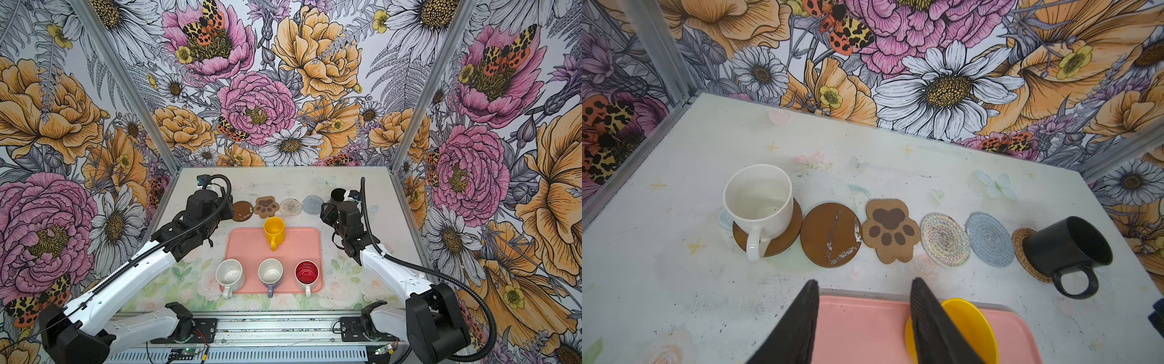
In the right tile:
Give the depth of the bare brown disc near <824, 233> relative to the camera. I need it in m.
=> I'd say 0.36 m.
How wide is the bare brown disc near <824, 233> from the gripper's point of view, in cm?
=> I'd put it at 10 cm.
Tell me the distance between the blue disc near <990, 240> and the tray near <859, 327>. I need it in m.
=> My estimate is 0.31 m.
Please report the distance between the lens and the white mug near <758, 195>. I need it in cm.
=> The white mug near <758, 195> sits about 32 cm away.
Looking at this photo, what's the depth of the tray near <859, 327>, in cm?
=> Depth: 30 cm.
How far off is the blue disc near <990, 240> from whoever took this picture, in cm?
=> Roughly 43 cm from the viewpoint.
